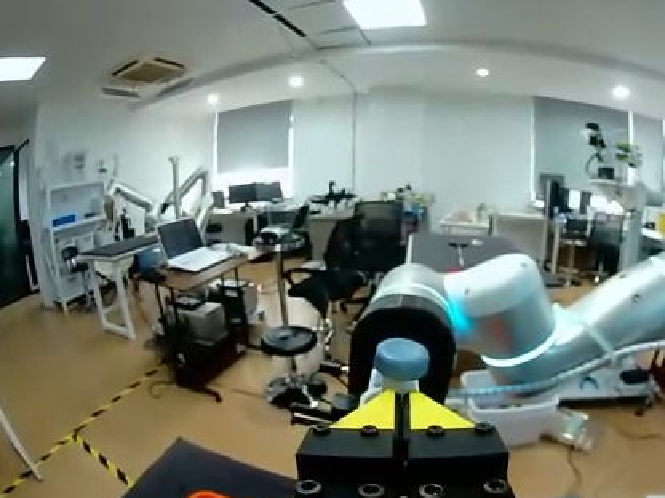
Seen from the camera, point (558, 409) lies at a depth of 1.33 m.
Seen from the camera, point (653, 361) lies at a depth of 1.40 m.
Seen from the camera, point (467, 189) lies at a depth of 4.48 m.
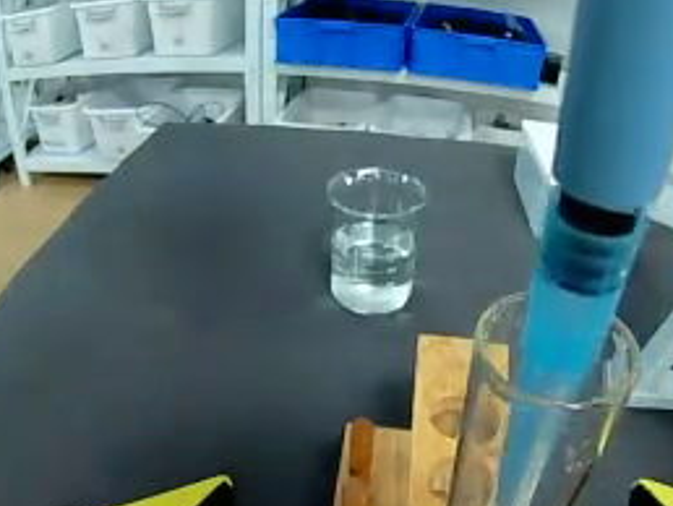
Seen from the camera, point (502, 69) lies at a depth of 1.57 m.
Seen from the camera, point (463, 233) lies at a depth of 0.47 m.
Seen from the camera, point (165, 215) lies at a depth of 0.49 m.
